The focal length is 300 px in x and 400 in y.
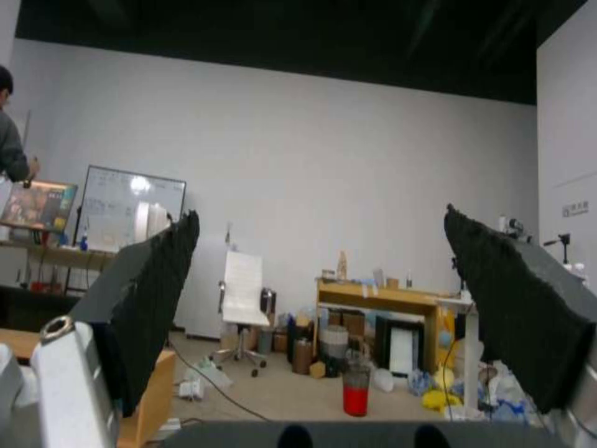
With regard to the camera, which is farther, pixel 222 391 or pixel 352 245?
pixel 352 245

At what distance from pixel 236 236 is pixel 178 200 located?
898 millimetres

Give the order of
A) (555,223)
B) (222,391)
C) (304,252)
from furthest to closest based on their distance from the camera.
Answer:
(304,252), (555,223), (222,391)

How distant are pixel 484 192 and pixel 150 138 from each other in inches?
200.59

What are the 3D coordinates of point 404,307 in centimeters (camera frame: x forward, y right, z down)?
(360.2, 126.6, 73.6)

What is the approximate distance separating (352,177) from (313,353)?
213.2 cm

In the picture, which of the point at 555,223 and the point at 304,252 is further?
the point at 304,252

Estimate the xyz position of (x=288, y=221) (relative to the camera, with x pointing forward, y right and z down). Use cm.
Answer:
(441.6, -15.4, -4.9)

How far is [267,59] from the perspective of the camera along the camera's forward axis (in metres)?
4.729

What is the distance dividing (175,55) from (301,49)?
6.468ft

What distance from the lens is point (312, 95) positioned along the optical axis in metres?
4.700

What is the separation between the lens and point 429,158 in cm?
461.3

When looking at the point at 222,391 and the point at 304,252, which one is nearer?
the point at 222,391

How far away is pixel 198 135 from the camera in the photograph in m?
4.552

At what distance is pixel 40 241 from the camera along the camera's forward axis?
277.4cm

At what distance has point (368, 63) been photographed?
4.765 meters

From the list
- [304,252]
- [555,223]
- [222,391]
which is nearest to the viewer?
[222,391]

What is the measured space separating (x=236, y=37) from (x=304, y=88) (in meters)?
1.251

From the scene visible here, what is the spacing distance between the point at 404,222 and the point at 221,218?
2691mm

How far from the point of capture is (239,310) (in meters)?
3.050

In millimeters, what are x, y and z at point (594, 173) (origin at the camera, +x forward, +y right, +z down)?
(2880, 2841, -378)

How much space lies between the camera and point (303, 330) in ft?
11.167

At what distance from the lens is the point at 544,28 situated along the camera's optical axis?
3.718 metres
